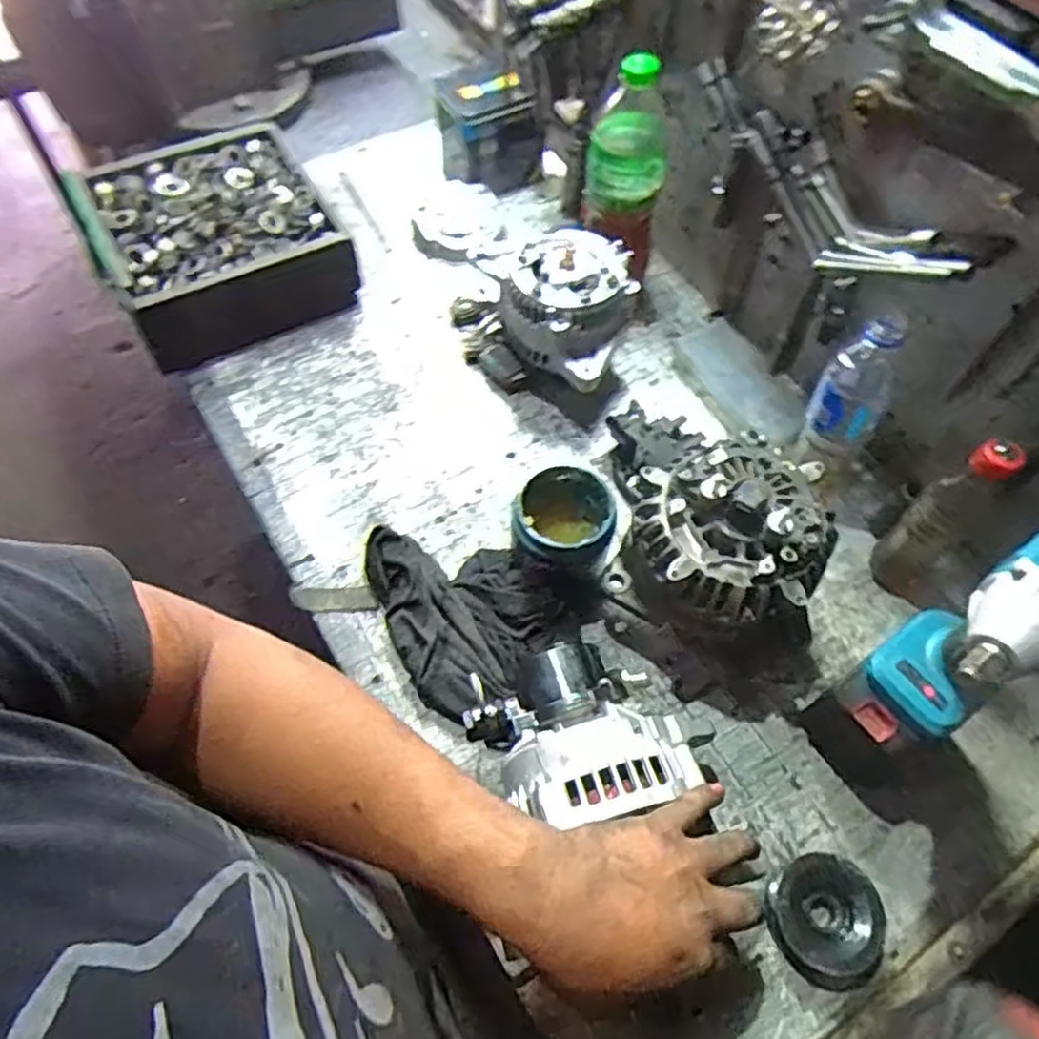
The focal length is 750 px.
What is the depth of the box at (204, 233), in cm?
84.8
